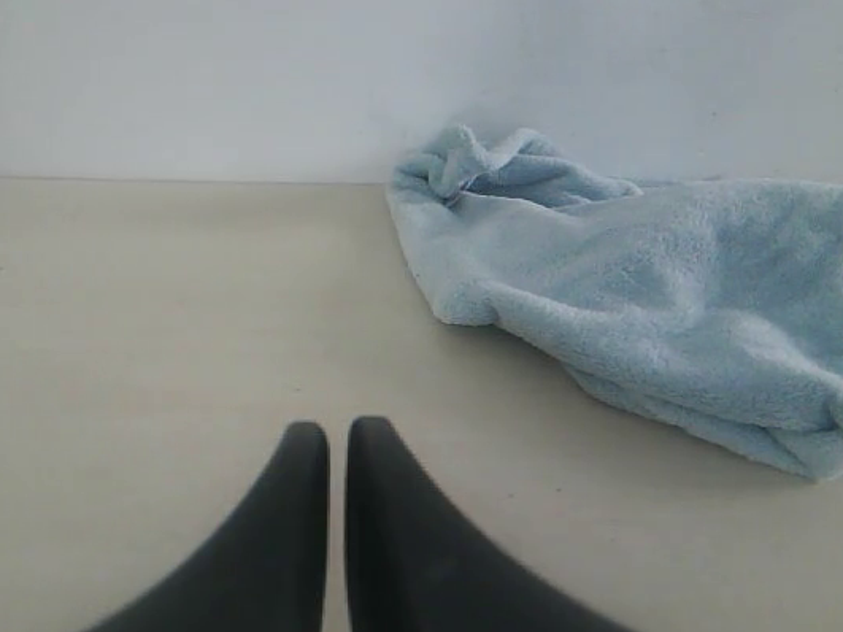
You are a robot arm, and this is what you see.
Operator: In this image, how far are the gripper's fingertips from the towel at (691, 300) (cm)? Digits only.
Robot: 38.2
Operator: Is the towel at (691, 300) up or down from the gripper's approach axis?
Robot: down
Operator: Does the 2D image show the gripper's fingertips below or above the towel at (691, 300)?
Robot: below
